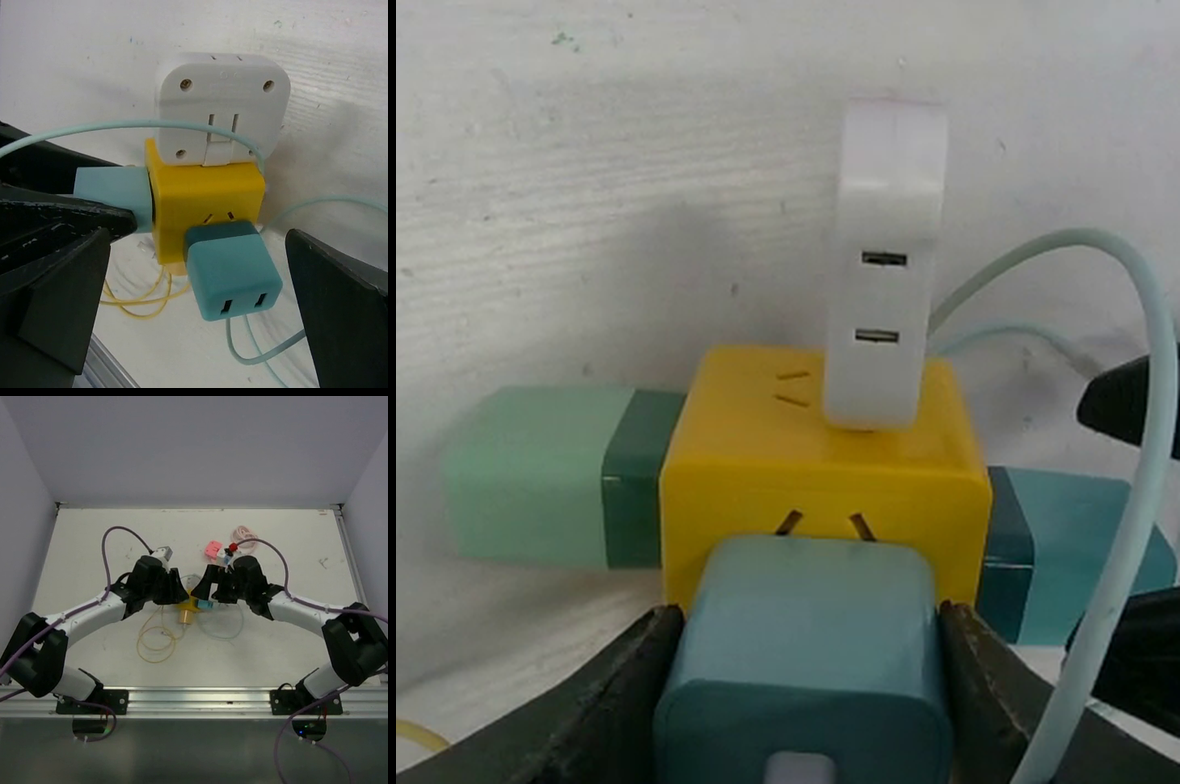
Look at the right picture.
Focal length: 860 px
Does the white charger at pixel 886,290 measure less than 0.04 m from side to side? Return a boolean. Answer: True
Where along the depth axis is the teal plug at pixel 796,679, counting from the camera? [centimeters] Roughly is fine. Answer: 12 cm.
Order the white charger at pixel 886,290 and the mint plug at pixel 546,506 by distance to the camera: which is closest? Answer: The white charger.
